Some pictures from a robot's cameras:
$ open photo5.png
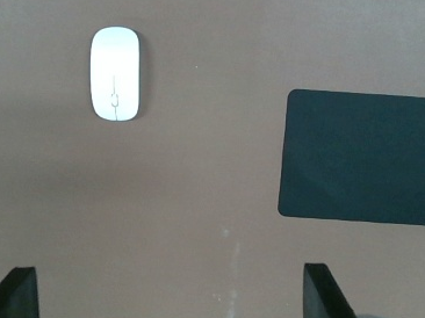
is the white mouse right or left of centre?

left

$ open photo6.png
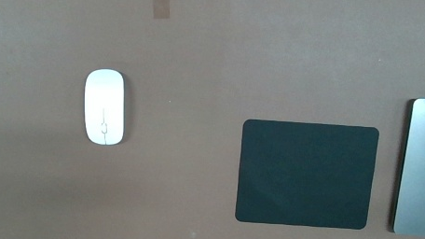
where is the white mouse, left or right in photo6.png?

left

